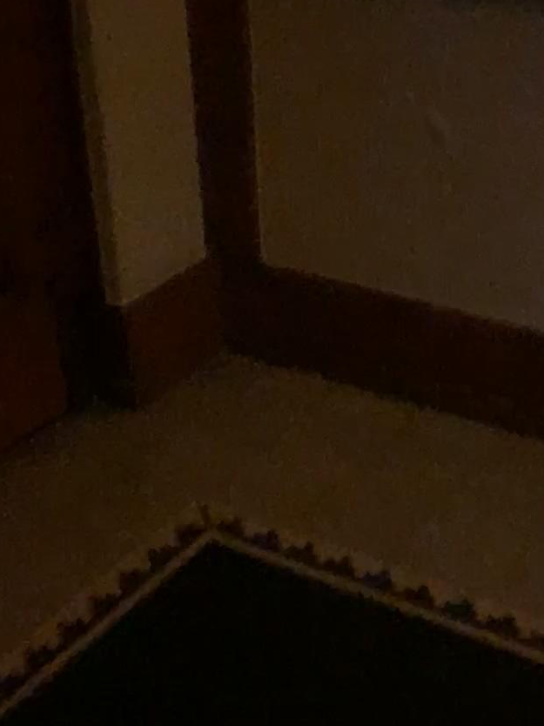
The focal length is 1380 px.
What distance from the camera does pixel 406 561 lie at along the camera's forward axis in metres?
2.43

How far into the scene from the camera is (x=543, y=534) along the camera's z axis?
248cm

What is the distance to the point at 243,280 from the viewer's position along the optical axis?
306cm

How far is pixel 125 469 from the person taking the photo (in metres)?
2.74

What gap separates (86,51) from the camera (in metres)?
2.61

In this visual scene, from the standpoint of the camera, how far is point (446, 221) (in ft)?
8.97

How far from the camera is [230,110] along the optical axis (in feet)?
9.55

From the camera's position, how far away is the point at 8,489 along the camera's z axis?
2.69 m

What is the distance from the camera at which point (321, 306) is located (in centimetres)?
298
